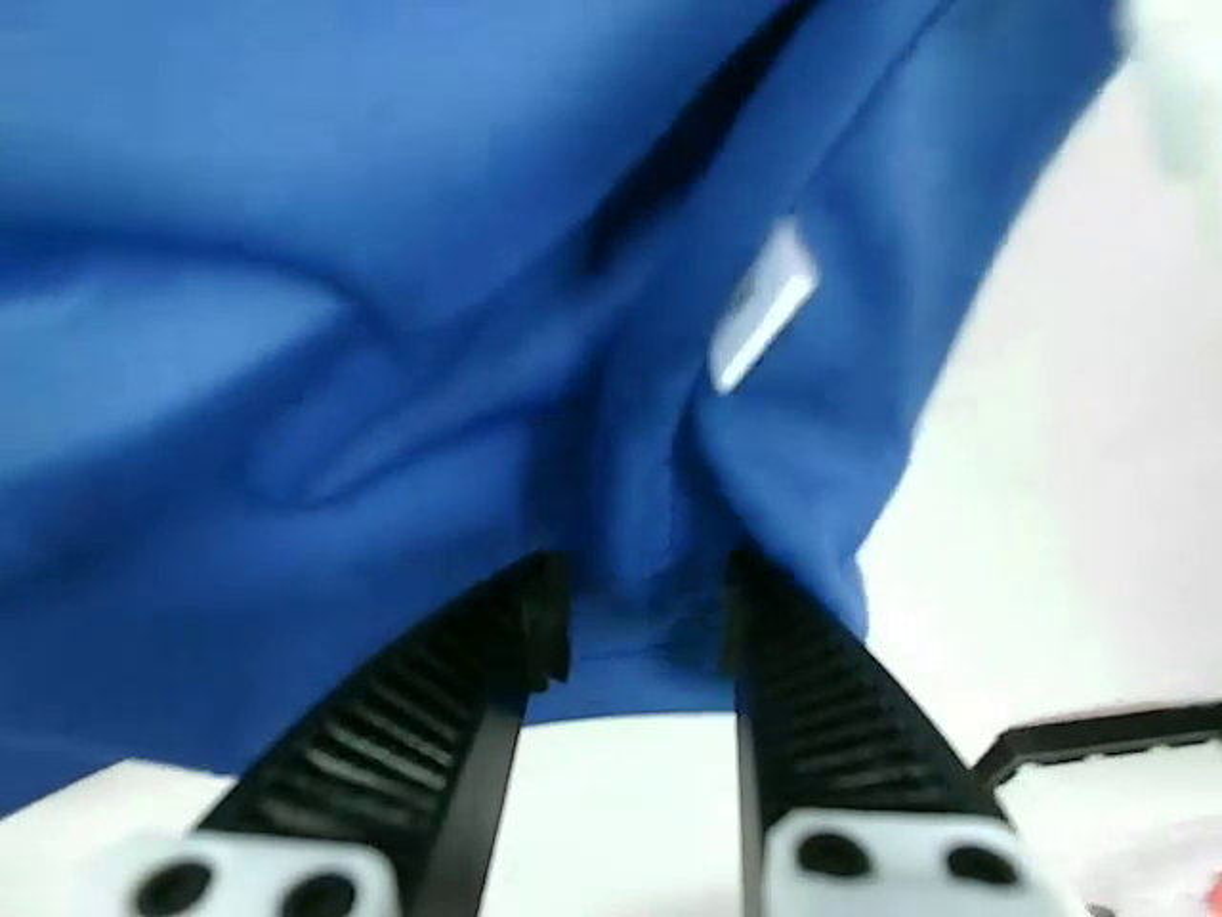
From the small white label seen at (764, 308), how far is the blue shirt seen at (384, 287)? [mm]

Approximately 53 millimeters.

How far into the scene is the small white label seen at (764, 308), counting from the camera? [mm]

It's 123 millimeters away.

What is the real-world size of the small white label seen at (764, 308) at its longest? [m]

Estimated 0.024 meters.

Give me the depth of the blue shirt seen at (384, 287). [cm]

Maybe 11.6 centimeters.

